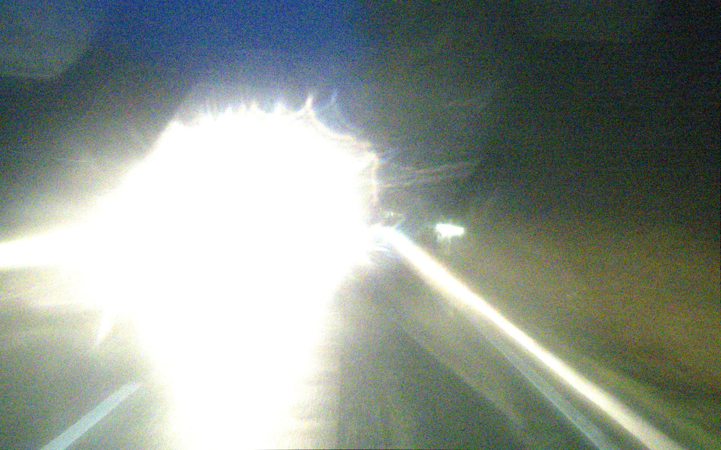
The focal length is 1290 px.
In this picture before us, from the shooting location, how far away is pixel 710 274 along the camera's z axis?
15487mm

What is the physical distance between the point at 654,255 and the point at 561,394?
8286 millimetres

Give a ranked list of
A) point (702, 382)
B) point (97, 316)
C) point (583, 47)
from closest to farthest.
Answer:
1. point (702, 382)
2. point (97, 316)
3. point (583, 47)

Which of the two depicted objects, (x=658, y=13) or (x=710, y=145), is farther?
(x=658, y=13)

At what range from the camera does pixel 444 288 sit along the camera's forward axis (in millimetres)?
25078

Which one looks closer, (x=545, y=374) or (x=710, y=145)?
(x=545, y=374)

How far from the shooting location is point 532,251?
30363mm

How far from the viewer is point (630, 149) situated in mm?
31029

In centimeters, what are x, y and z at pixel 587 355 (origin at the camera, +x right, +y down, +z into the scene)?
(236, 138, 1326)

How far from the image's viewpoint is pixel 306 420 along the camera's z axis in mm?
9524

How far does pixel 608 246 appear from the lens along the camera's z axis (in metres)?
23.2

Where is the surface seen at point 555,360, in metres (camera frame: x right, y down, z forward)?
(1.95, 1.38, 12.75)

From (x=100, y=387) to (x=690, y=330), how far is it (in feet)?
20.9

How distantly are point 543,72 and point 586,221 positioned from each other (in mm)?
14495

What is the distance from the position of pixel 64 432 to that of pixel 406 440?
2.37 m

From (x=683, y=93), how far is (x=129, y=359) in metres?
15.3

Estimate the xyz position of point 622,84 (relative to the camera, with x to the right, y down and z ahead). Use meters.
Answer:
(6.19, -3.18, 30.16)

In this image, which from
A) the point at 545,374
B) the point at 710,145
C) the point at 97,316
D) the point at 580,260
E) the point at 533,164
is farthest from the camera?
the point at 533,164

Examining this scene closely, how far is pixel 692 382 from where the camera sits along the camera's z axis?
11.3m

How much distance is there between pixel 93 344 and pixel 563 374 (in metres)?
5.64

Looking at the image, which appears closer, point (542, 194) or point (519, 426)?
point (519, 426)

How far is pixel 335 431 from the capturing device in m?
9.18

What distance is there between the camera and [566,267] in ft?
81.4
